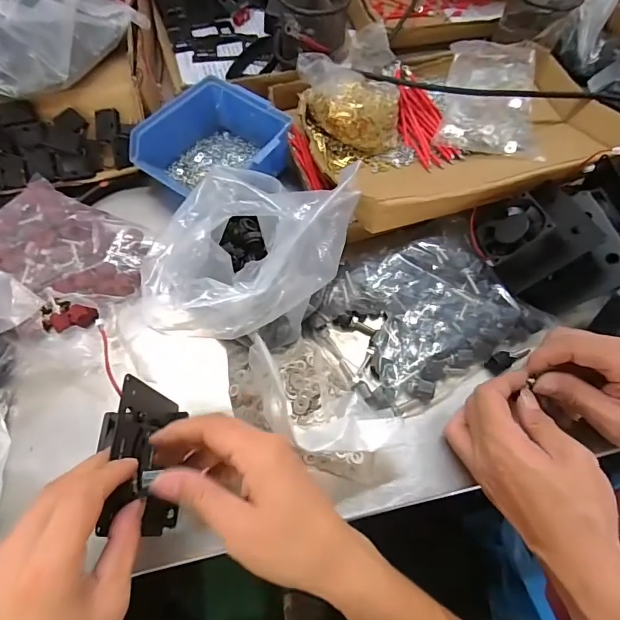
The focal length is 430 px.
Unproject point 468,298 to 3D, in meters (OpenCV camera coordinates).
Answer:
(0.147, -0.011, 0.402)

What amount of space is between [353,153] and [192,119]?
0.615 feet

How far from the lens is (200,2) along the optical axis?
2.031ft

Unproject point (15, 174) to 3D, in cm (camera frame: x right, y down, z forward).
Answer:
(-31.2, -14.4, 45.8)

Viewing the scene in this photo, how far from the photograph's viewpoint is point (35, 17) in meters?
0.392

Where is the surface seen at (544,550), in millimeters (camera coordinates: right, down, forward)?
(151, 155, 283)

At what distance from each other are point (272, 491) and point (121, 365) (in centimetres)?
20.9

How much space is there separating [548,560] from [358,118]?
0.426 meters

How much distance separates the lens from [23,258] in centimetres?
41.0

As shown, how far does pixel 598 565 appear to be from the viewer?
0.258m

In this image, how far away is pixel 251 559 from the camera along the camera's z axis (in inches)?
9.79

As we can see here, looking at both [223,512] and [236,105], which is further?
[236,105]

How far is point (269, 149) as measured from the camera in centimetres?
42.4

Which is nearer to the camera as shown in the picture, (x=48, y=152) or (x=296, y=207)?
(x=296, y=207)

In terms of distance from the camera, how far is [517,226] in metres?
0.397

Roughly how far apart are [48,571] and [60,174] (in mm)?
401

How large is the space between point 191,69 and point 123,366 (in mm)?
420

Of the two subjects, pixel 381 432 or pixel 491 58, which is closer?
pixel 381 432

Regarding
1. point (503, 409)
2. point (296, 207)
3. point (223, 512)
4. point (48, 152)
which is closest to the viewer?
point (223, 512)

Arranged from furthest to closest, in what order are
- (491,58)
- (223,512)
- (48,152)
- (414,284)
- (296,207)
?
(491,58) > (48,152) > (414,284) > (296,207) > (223,512)

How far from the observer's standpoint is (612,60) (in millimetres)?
571

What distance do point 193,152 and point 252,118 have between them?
0.082 meters

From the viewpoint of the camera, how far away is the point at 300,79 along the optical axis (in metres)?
0.508
